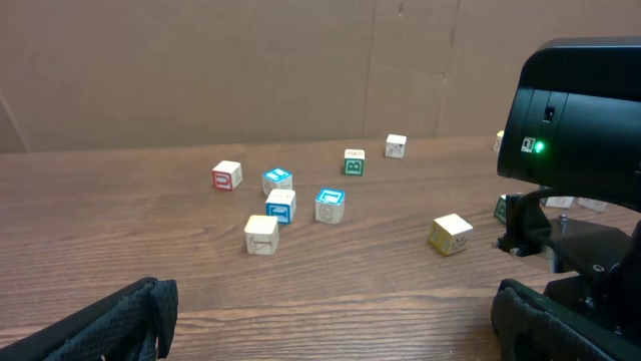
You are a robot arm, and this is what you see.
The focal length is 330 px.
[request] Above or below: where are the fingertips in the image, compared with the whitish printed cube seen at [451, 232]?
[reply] below
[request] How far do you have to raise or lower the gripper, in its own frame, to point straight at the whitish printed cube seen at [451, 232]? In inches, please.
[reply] down by 5.0 inches
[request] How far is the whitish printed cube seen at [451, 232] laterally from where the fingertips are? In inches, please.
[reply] right by 5.4 inches
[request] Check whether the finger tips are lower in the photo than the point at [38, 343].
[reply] no
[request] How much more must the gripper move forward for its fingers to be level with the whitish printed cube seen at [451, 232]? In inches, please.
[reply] roughly 8.4 inches
